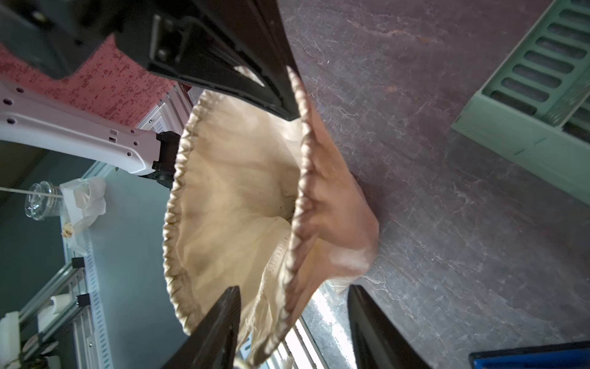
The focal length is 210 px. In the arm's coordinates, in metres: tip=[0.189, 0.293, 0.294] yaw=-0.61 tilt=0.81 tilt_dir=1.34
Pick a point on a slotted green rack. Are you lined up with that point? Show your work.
Slotted green rack: pixel (525, 116)
Going straight down, the gripper lands at: (293, 298)
Offset right in the image ≈ 0.207 m
Offset up in the image ≈ 0.154 m
Image right, in the arm's axes = (cos(yaw), sin(yaw)) = (cos(-0.61), sin(-0.61)) = (0.820, -0.573)
Image up, in the arm's axes = (-sin(yaw), cos(yaw)) = (0.573, 0.820)
Move = offset right × image right + offset up × image up = 0.207 × (0.820, -0.573) + 0.154 × (0.573, 0.820) = (0.258, 0.008) m
Goal = tip + move = (0.189, 0.293) + (0.258, 0.008) = (0.447, 0.301) m
Distance to move = √(0.258² + 0.008²) = 0.258 m
Lined up (within 0.02 m)? 0.258 ≥ 0.02, so no
